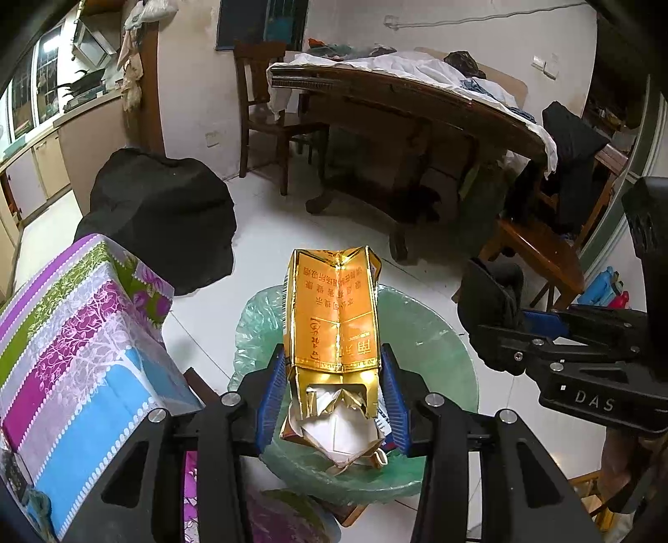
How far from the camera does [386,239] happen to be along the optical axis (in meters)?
1.20

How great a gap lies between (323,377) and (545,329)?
0.15 meters

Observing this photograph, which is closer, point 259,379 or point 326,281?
point 259,379

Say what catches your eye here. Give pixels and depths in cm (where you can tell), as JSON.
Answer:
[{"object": "striped floral cloth", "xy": [84, 343]}, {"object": "torn gold carton", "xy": [334, 318], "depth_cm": 12.1}, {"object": "shoe", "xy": [493, 293], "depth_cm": 12.9}, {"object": "green bag", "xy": [434, 334], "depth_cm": 29.6}, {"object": "wooden dining table", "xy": [397, 109]}]

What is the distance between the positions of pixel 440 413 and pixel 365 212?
135.1 centimetres

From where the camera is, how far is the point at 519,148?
1.474ft

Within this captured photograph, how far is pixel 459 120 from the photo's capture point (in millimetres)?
410

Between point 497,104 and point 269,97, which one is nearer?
point 497,104

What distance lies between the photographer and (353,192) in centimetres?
111.3

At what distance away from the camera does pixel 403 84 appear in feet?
1.41

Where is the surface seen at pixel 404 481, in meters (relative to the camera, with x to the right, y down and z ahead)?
(0.063, 0.173, 0.172)

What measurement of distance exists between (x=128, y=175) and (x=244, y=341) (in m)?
1.18

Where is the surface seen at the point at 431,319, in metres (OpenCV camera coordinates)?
(0.122, 0.043, 0.299)

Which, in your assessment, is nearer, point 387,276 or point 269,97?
point 387,276

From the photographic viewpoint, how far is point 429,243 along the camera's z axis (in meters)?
1.23

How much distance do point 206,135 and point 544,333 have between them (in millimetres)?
1629

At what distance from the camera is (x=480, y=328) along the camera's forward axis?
0.13 m

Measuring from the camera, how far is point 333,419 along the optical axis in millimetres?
106
